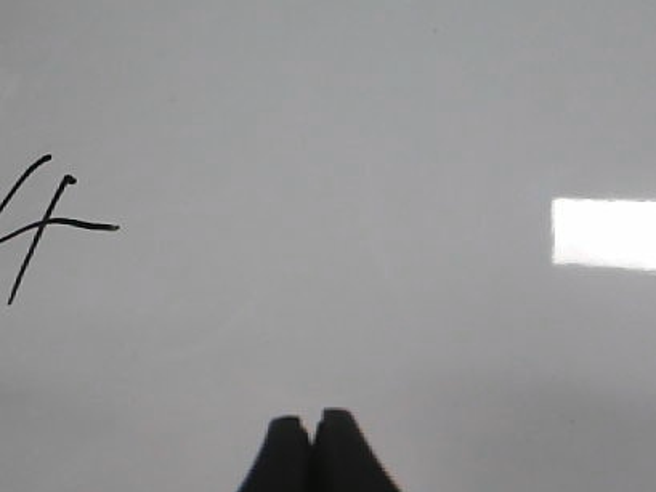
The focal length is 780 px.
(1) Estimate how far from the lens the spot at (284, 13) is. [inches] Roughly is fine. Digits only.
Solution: 13
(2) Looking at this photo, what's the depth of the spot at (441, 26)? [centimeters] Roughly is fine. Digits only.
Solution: 29
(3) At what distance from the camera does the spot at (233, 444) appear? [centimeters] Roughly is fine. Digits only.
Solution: 25
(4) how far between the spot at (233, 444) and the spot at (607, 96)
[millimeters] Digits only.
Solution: 162
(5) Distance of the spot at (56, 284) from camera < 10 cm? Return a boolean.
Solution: false
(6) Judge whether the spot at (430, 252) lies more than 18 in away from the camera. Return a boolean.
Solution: false
